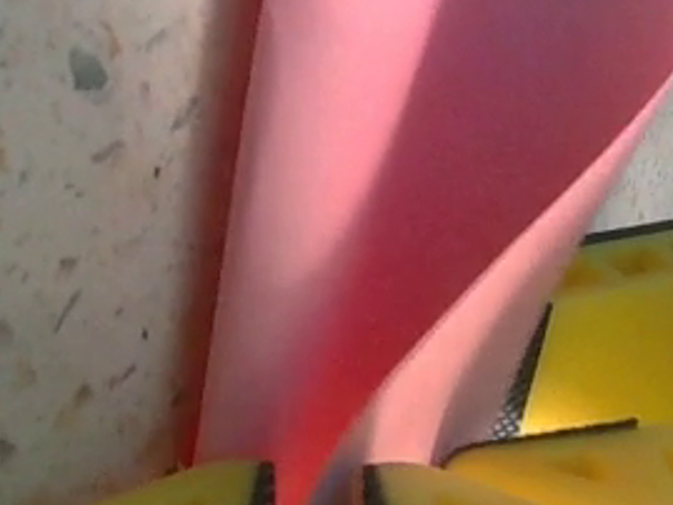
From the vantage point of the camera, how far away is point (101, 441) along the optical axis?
86mm

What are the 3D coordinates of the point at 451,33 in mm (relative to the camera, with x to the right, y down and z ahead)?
(12, -23, 103)

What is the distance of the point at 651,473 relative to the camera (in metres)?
0.10

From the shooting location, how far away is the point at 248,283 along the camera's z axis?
91mm

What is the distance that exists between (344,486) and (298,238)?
2.5 centimetres

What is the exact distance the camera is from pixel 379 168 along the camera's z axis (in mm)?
99

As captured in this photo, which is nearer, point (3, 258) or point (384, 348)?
point (3, 258)

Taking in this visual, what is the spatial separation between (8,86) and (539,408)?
0.10 metres

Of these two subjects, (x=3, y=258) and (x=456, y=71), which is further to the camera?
(x=456, y=71)

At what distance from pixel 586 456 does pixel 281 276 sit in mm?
38

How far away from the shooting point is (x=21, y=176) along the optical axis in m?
0.07

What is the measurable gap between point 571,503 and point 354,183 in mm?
38

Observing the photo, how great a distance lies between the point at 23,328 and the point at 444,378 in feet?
0.16

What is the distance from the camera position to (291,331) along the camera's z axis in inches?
3.80

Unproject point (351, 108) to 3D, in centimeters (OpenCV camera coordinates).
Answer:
(0.1, -1.4, 9.3)

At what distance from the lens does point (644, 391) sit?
150 millimetres

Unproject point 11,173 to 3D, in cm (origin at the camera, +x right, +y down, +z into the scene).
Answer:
(-2.2, -0.5, 6.6)

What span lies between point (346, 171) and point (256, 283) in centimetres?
1.4

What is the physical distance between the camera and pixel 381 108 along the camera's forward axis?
9.7 centimetres

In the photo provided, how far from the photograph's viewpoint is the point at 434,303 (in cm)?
10.4
